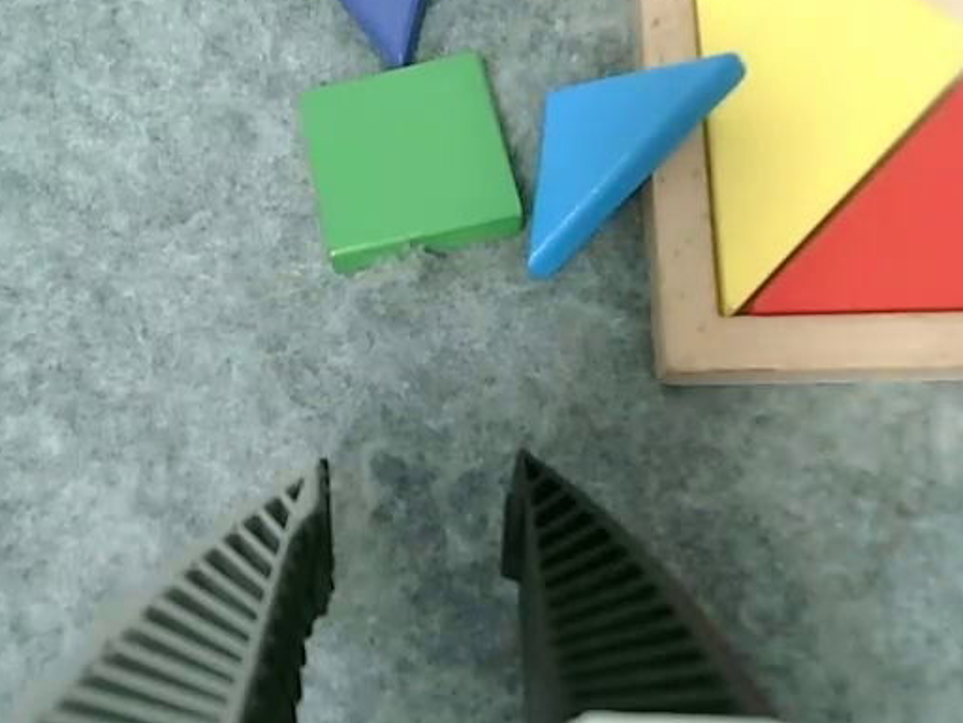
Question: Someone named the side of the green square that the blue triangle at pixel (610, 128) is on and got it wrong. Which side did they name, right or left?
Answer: left

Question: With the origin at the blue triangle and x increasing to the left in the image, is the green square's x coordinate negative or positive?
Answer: positive

